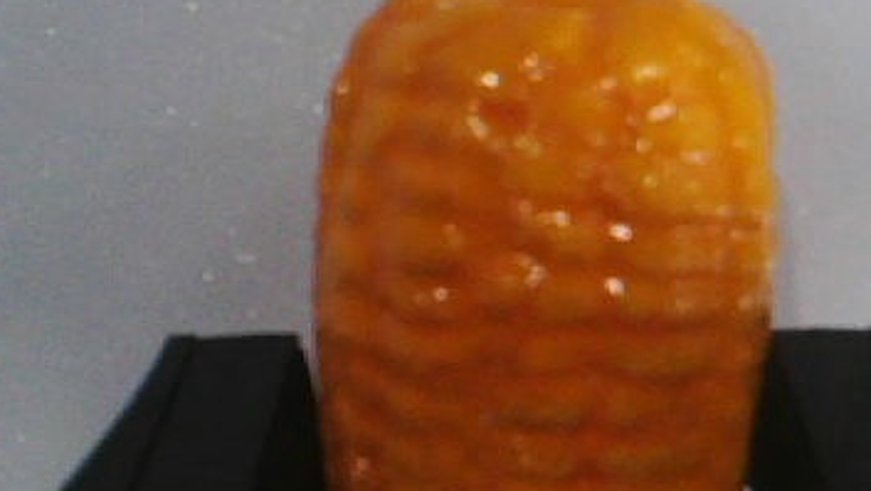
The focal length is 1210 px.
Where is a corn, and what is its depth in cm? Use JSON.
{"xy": [549, 230], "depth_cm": 9.4}
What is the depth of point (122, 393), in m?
0.14
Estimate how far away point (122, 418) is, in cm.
9.7
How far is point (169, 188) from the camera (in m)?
0.14
